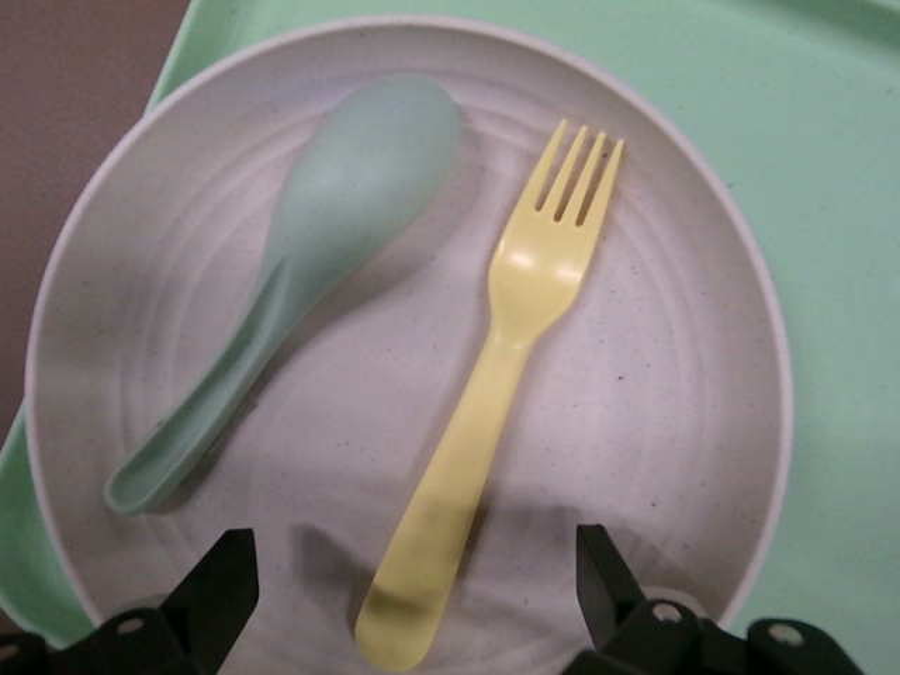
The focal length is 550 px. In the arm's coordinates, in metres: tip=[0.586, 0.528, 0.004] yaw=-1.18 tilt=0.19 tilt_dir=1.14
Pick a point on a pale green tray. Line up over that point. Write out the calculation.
Pale green tray: at (782, 87)
Where the gripper would land: (417, 537)
Offset right in the picture ≈ 0.109 m
Offset up in the picture ≈ 0.130 m
Picture right, in the arm's axes = (cos(yaw), sin(yaw)) = (cos(-1.18), sin(-1.18)) = (0.381, -0.925)
Picture up, in the arm's axes = (-sin(yaw), cos(yaw)) = (0.925, 0.381)
Move = offset right × picture right + offset up × picture up = 0.109 × (0.381, -0.925) + 0.130 × (0.925, 0.381) = (0.162, -0.051) m
Goal = tip + move = (0.586, 0.528) + (0.162, -0.051) = (0.748, 0.477) m
Distance to move = √(0.162² + (-0.051)²) = 0.170 m
Lined up to begin with (within 0.02 m)? 0.170 ≥ 0.02, so no
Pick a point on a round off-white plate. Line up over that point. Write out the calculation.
Round off-white plate: at (648, 428)
Where the gripper would land: (417, 537)
Offset right in the picture ≈ 0.068 m
Offset up in the picture ≈ 0.034 m
Picture right, in the arm's axes = (cos(yaw), sin(yaw)) = (cos(-1.18), sin(-1.18)) = (0.381, -0.925)
Picture up, in the arm's axes = (-sin(yaw), cos(yaw)) = (0.925, 0.381)
Move = offset right × picture right + offset up × picture up = 0.068 × (0.381, -0.925) + 0.034 × (0.925, 0.381) = (0.057, -0.050) m
Goal = tip + move = (0.586, 0.528) + (0.057, -0.050) = (0.643, 0.478) m
Distance to move = √(0.057² + (-0.050)²) = 0.076 m
Lined up to begin with (within 0.02 m)? 0.076 ≥ 0.02, so no
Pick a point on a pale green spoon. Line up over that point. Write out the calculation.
Pale green spoon: at (380, 158)
Where the gripper would land: (417, 537)
Offset right in the picture ≈ -0.003 m
Offset up in the picture ≈ 0.106 m
Picture right, in the arm's axes = (cos(yaw), sin(yaw)) = (cos(-1.18), sin(-1.18)) = (0.381, -0.925)
Picture up, in the arm's axes = (-sin(yaw), cos(yaw)) = (0.925, 0.381)
Move = offset right × picture right + offset up × picture up = -0.003 × (0.381, -0.925) + 0.106 × (0.925, 0.381) = (0.097, 0.043) m
Goal = tip + move = (0.586, 0.528) + (0.097, 0.043) = (0.683, 0.571) m
Distance to move = √(0.097² + 0.043²) = 0.106 m
Lined up to begin with (within 0.02 m)? 0.106 ≥ 0.02, so no
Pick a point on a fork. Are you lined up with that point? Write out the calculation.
Fork: at (549, 242)
Where the gripper would land: (417, 537)
Offset right in the picture ≈ 0.041 m
Offset up in the picture ≈ 0.086 m
Picture right, in the arm's axes = (cos(yaw), sin(yaw)) = (cos(-1.18), sin(-1.18)) = (0.381, -0.925)
Picture up, in the arm's axes = (-sin(yaw), cos(yaw)) = (0.925, 0.381)
Move = offset right × picture right + offset up × picture up = 0.041 × (0.381, -0.925) + 0.086 × (0.925, 0.381) = (0.095, -0.005) m
Goal = tip + move = (0.586, 0.528) + (0.095, -0.005) = (0.681, 0.523) m
Distance to move = √(0.095² + (-0.005)²) = 0.095 m
Lined up (within 0.02 m)? 0.095 ≥ 0.02, so no
